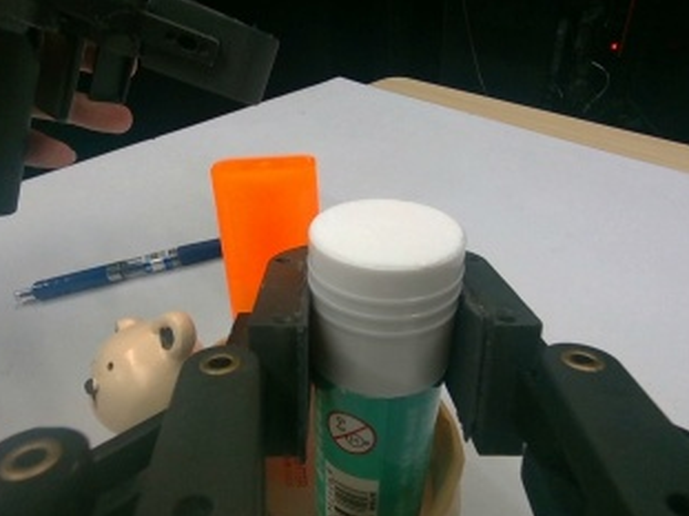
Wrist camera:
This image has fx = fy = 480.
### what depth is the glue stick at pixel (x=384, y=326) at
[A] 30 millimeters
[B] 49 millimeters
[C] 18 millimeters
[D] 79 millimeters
D

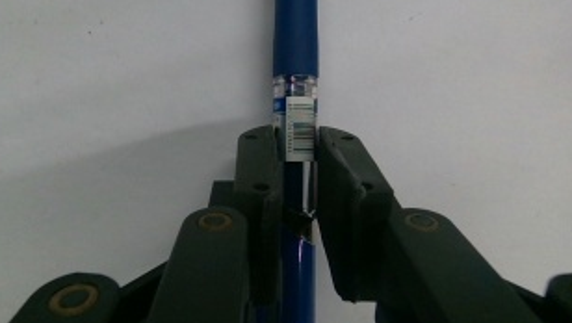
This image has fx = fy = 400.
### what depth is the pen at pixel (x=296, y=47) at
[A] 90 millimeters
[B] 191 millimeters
A

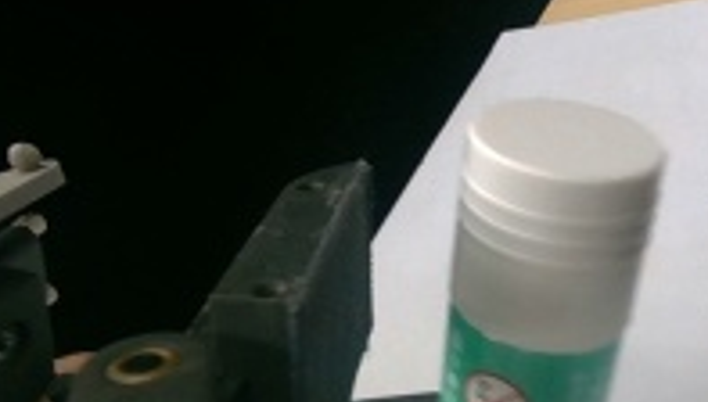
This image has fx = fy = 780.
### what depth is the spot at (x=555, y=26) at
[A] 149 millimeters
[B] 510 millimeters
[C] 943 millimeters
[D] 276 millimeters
B

